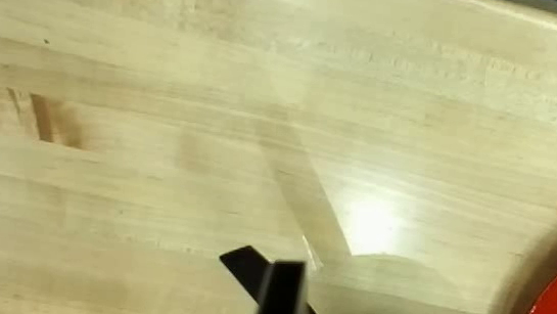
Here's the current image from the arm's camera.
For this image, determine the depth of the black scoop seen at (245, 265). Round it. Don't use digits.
Thirty-four centimetres.
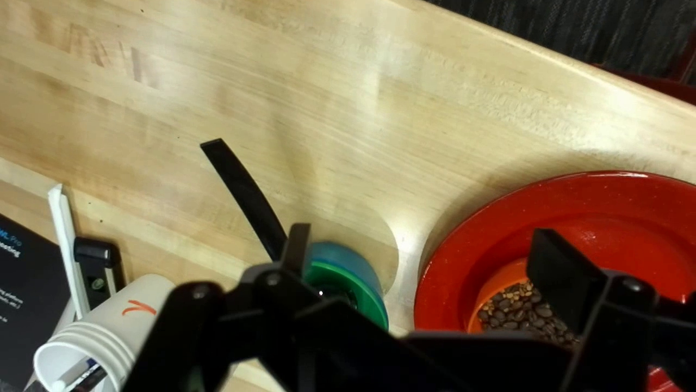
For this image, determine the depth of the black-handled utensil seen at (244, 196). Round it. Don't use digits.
Twenty-six centimetres.
